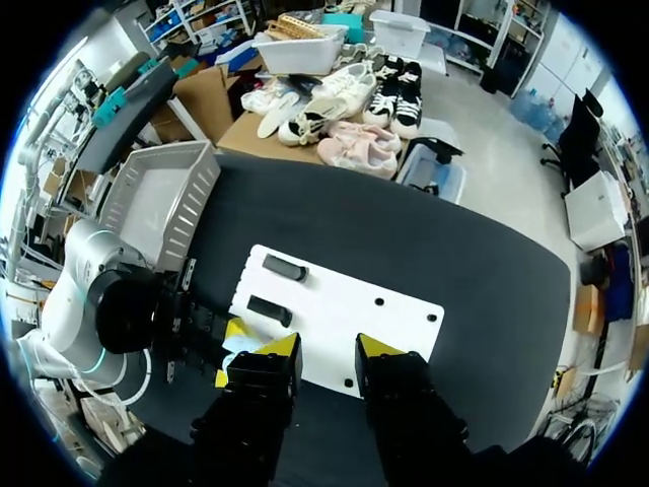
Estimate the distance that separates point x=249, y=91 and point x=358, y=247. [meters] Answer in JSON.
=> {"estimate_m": 1.652}
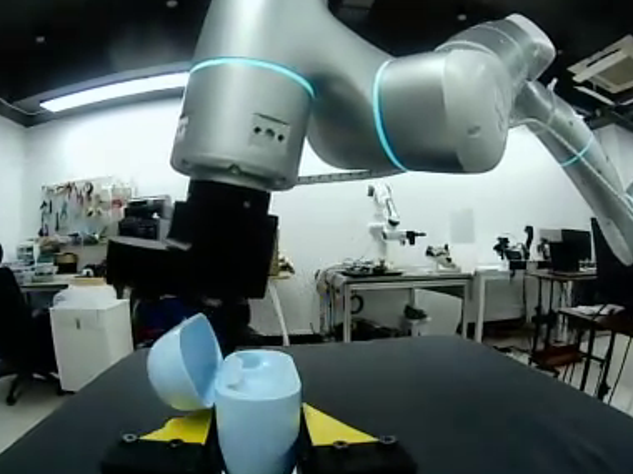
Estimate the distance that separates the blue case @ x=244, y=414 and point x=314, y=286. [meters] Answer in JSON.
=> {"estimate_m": 3.062}
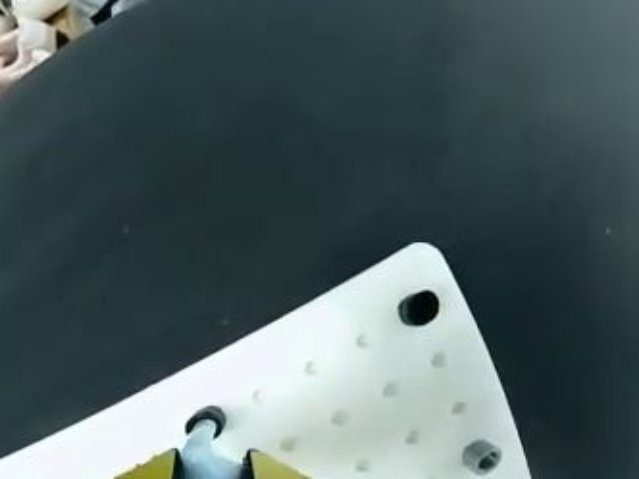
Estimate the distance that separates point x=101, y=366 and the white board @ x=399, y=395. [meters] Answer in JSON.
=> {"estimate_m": 0.110}
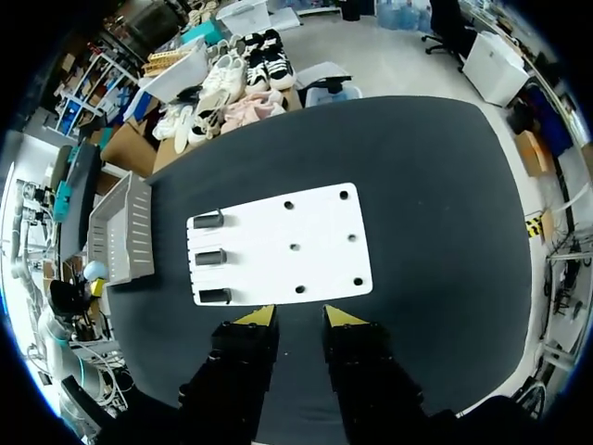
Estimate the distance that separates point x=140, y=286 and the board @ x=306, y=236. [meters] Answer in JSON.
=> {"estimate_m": 0.432}
